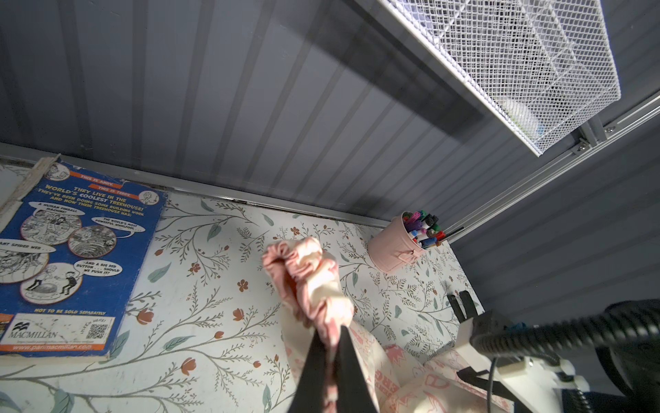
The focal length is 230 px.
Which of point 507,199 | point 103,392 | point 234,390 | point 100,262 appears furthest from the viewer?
point 507,199

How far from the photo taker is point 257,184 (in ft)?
1.551

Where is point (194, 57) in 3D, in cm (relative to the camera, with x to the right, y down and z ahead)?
(-16.4, -16.7, 27.9)

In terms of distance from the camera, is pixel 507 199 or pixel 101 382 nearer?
pixel 101 382

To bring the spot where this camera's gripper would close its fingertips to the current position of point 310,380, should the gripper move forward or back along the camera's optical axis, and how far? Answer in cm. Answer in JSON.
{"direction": "back", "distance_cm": 2.9}

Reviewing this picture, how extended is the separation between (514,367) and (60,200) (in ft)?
1.559

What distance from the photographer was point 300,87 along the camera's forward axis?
338mm

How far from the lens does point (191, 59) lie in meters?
0.280

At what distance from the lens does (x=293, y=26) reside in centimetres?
27.8

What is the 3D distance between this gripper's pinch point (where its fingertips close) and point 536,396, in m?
0.213

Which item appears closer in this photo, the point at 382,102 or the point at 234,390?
the point at 234,390

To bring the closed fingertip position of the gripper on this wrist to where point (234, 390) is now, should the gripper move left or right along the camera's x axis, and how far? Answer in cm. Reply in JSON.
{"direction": "left", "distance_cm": 11.3}

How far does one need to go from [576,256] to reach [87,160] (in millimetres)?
1052

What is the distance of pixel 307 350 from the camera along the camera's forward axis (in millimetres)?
89

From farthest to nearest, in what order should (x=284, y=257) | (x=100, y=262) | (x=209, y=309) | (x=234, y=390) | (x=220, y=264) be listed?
(x=220, y=264) → (x=209, y=309) → (x=234, y=390) → (x=100, y=262) → (x=284, y=257)

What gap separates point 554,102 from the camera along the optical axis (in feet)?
1.101

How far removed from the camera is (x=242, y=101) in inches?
13.11

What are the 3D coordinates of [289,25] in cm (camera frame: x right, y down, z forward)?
(-4.8, -20.2, 27.6)

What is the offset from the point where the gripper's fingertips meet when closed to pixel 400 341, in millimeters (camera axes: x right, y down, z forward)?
(139, 199, 358)

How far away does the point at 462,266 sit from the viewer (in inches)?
32.43

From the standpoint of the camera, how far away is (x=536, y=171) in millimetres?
677

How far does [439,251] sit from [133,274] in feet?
2.460

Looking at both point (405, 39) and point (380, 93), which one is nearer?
point (405, 39)

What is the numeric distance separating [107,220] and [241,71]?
238 millimetres

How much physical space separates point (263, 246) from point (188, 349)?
168 millimetres

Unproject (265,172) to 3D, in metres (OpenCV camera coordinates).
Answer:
(-0.125, -0.061, 0.450)

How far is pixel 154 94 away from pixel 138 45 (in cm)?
5.5
